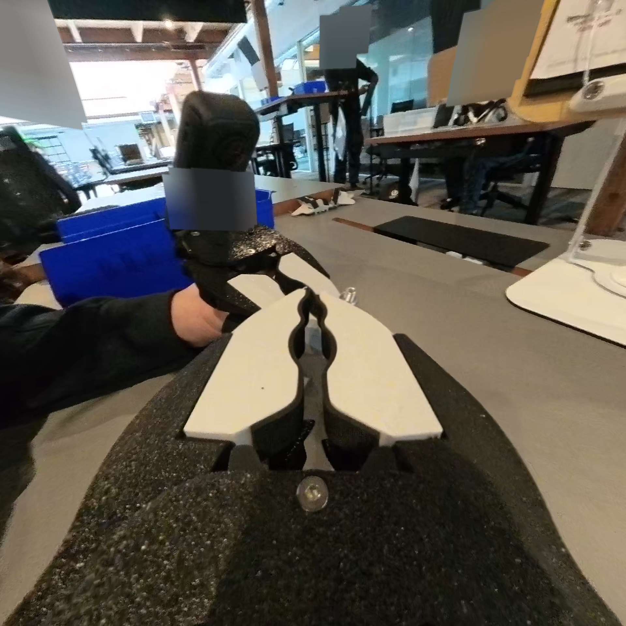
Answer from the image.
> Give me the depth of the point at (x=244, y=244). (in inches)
7.8
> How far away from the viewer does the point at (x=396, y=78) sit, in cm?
393.4
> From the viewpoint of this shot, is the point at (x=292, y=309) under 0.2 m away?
yes
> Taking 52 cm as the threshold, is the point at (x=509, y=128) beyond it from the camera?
yes
